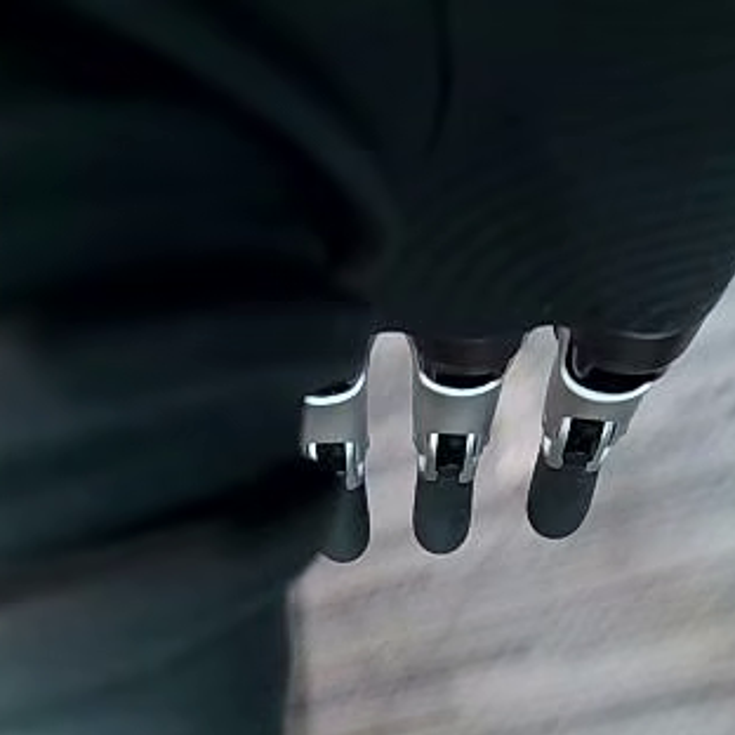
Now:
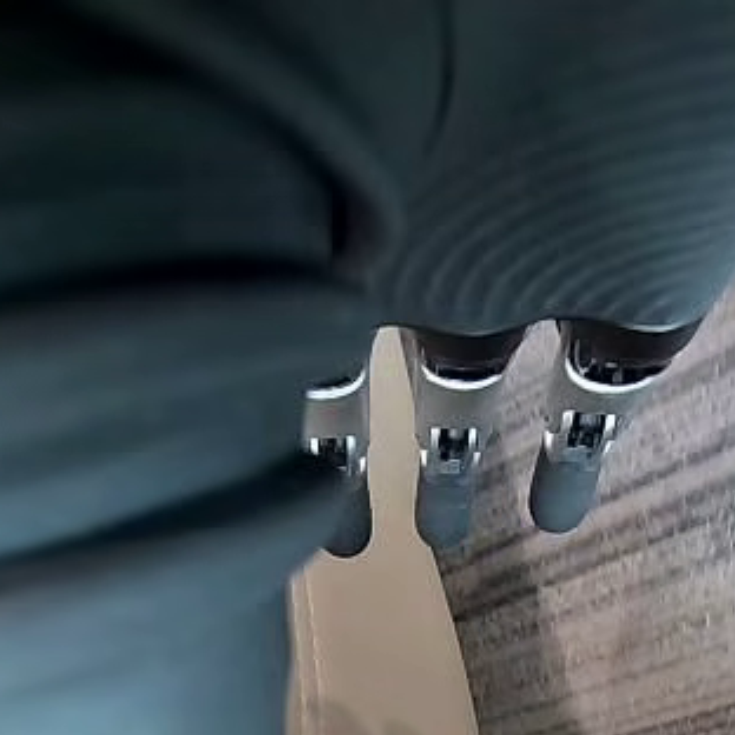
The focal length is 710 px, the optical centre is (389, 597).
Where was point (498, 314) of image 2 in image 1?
on the gripper
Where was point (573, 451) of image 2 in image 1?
on the gripper
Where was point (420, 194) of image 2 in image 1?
on the gripper
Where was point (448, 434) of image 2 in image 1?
on the gripper
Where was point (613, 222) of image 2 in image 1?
on the gripper
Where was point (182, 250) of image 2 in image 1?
on the gripper
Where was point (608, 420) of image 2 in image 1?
on the gripper
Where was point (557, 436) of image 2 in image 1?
on the gripper
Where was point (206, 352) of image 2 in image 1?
on the gripper
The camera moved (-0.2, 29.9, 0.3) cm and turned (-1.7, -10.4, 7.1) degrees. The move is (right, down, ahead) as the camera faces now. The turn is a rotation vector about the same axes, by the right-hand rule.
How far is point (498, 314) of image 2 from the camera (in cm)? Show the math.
In image 1: it moves with the camera, so can't triangulate
Depth ≈ 8.2 cm
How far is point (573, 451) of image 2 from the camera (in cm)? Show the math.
In image 1: it moves with the camera, so can't triangulate
Depth ≈ 15.6 cm
